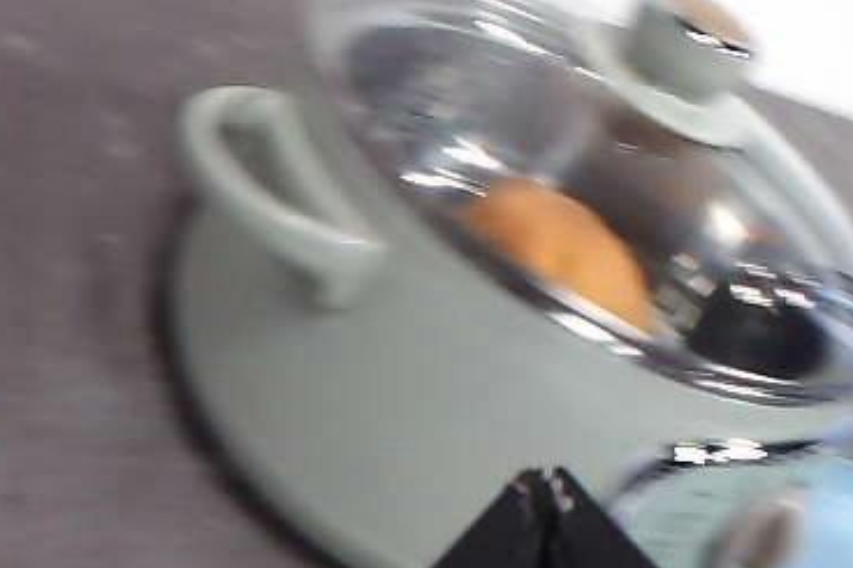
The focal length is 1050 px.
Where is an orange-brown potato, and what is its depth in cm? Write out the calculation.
Location: (562, 246)
Edges: (487, 192), (653, 303)
Span in the image = √((653 − 487)² + (303 − 192)²) = 200 px
True span ≈ 7.5 cm
Distance = focal length × true span / span in the image = 1050 × 7.5 / 200 = 39.4 cm
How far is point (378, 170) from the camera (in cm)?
28.8
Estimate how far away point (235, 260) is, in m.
0.331
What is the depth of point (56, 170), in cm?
44.1
